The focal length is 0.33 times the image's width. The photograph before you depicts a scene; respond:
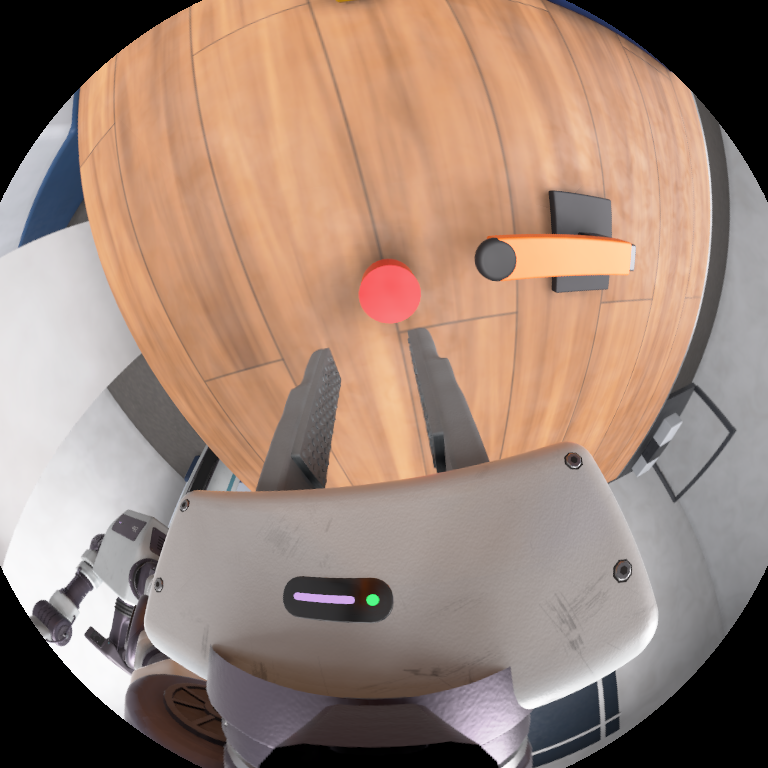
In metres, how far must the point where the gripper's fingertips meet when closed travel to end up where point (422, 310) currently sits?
0.098

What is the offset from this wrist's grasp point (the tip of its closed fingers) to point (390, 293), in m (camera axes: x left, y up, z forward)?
(-0.011, 0.042, 0.029)

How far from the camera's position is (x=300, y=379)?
26.4 cm

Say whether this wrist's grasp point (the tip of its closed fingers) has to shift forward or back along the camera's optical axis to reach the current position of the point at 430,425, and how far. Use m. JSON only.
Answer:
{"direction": "back", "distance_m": 0.070}

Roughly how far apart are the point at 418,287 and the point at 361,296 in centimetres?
4.1

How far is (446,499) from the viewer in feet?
0.137

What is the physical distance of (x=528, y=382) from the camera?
274 mm

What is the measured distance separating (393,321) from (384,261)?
0.046 meters

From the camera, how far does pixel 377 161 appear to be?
0.472 feet

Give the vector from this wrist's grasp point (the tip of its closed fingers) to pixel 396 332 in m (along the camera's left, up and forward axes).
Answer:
(-0.018, 0.026, 0.091)

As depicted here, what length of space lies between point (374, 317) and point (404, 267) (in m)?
0.043

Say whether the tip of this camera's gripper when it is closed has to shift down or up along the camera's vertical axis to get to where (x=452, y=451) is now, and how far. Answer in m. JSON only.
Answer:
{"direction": "down", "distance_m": 0.039}

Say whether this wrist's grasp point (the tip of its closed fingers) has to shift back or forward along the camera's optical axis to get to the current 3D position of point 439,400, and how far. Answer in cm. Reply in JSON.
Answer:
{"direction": "back", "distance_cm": 6.4}

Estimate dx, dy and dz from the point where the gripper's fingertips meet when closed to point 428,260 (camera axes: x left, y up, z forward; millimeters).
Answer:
(-44, 81, 50)

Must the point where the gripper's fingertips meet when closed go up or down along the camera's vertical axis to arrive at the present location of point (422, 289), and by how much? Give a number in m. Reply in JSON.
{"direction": "up", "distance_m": 0.060}

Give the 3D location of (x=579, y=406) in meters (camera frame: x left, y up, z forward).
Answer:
(-0.292, -0.034, 0.304)

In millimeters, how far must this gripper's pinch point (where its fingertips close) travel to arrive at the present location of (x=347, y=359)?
111

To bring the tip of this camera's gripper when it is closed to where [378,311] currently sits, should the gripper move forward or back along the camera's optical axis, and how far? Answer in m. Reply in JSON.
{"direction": "forward", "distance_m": 0.037}

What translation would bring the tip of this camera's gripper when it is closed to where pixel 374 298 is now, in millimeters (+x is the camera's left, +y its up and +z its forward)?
(0, 39, 31)

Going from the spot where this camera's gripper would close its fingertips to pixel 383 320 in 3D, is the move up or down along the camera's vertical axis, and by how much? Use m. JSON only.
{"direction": "up", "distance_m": 0.025}
